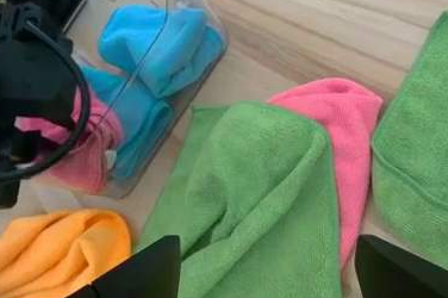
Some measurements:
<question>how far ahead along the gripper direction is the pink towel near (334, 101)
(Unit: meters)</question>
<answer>0.205</answer>
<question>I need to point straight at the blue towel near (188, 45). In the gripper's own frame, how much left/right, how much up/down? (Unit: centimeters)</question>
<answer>5.9 to the left, then 4.9 up</answer>
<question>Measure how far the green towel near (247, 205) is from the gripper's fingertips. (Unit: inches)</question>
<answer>7.9</answer>
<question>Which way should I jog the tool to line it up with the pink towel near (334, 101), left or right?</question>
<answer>right</answer>
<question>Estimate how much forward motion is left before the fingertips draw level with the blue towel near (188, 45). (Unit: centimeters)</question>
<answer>31.2</answer>
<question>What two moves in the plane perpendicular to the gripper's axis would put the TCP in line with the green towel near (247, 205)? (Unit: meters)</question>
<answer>0.002 to the left, then 0.070 down</answer>
